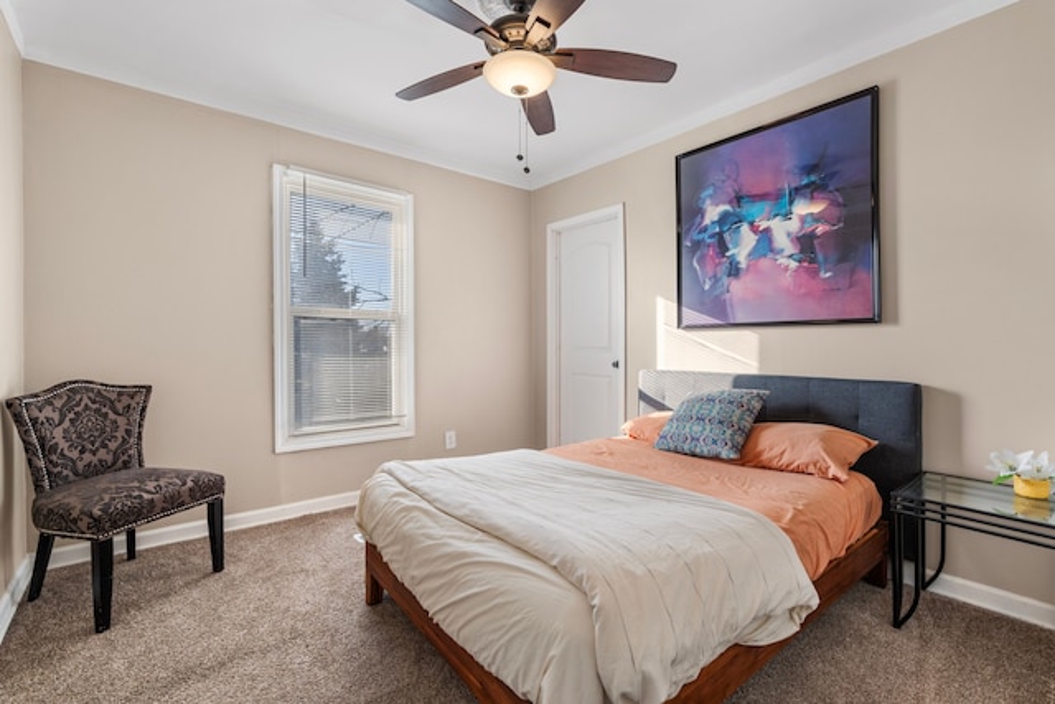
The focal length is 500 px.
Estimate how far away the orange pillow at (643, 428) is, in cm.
295.1
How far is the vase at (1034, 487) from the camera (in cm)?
185.3
